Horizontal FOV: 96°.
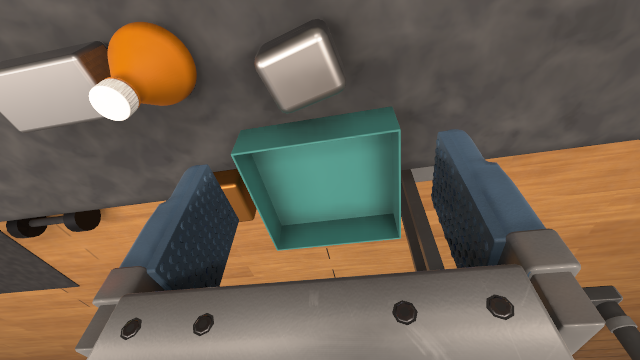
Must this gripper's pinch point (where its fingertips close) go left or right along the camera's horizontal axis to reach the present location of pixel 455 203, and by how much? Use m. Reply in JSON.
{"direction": "right", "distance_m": 0.044}

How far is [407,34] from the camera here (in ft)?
1.007

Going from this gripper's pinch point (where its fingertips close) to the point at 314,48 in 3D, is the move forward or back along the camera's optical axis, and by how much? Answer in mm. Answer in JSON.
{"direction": "forward", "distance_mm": 139}

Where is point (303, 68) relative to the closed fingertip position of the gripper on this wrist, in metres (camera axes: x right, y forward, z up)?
(-0.018, 0.151, 0.109)

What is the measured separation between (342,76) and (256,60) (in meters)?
0.086

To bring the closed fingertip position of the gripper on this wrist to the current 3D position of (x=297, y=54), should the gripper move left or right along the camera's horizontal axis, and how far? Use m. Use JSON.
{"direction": "left", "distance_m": 0.023}

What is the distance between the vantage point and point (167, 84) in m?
0.300

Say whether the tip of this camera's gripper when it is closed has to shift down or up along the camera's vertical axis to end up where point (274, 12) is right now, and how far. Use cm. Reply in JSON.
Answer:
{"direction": "up", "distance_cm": 17.1}

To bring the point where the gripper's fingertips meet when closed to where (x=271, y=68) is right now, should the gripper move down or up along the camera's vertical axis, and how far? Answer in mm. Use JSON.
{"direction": "up", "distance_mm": 109}

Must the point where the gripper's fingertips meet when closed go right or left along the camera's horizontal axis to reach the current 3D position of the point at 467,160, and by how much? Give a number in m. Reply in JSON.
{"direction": "right", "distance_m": 0.047}

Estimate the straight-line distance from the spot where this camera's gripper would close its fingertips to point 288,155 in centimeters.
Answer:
28.5

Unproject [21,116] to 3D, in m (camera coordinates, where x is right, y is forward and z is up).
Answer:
(-0.331, 0.323, 0.070)

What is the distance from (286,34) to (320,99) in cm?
7.1

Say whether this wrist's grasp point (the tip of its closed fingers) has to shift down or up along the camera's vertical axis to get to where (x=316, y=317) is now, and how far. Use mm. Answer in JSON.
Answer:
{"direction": "down", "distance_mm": 28}

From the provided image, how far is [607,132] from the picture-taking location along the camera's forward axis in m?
0.382

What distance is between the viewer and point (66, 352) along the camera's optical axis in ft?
10.923

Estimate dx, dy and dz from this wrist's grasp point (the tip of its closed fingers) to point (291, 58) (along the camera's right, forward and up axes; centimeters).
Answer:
(-2.9, 14.5, 11.6)

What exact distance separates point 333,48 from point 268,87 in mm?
75

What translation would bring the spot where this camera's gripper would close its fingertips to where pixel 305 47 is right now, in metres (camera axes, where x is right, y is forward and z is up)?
(-0.015, 0.139, 0.124)

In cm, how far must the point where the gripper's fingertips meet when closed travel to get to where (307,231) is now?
37.2
